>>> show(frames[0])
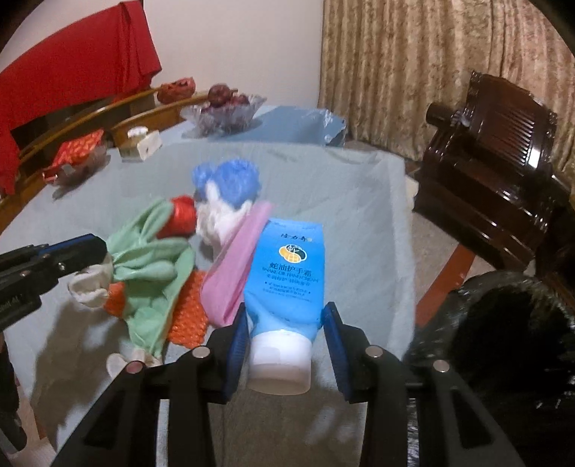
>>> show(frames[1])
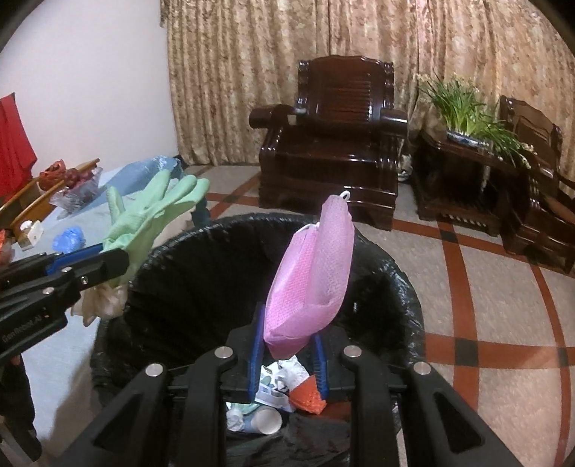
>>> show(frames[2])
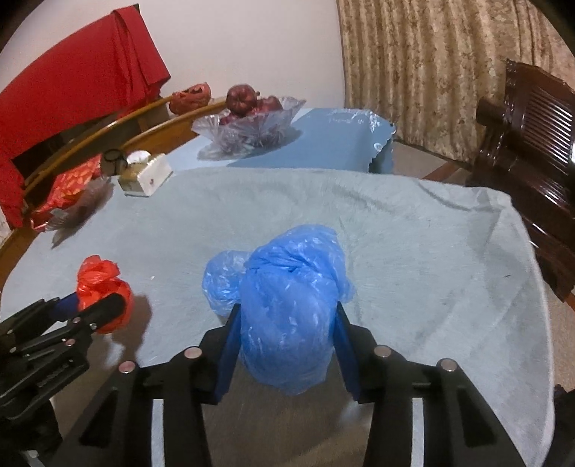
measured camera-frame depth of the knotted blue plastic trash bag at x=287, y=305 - 102 mm
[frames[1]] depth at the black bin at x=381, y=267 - 233 mm
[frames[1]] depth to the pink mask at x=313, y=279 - 97 mm
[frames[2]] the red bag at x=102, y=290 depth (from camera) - 132 mm
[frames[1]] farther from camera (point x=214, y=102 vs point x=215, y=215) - Point x=214, y=102
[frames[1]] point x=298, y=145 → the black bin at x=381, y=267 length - 1253 mm
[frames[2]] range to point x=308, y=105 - 1875 mm
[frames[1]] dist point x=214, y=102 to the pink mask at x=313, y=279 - 2431 mm
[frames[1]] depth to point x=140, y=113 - 1768 mm
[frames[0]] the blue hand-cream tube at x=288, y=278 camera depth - 130 mm
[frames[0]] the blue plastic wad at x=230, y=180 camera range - 275 mm
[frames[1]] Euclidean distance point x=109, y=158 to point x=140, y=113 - 586 mm
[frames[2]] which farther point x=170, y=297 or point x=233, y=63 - Point x=233, y=63
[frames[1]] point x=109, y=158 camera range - 1574 mm
